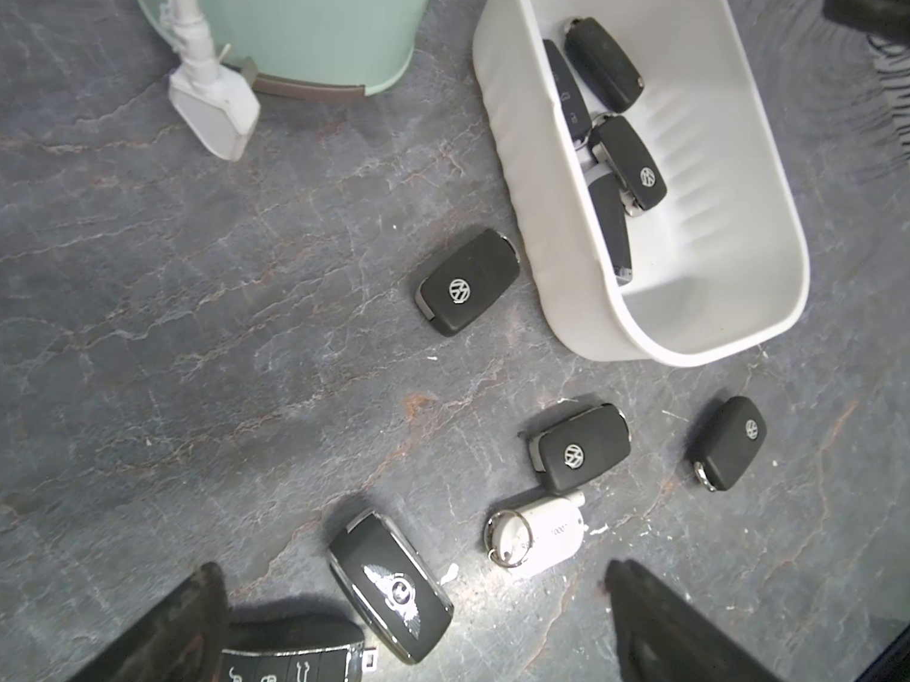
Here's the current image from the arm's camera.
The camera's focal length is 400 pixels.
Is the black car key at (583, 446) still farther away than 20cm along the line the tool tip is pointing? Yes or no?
No.
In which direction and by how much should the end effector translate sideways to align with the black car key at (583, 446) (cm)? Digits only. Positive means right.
+9.4
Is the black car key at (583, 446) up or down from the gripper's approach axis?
down
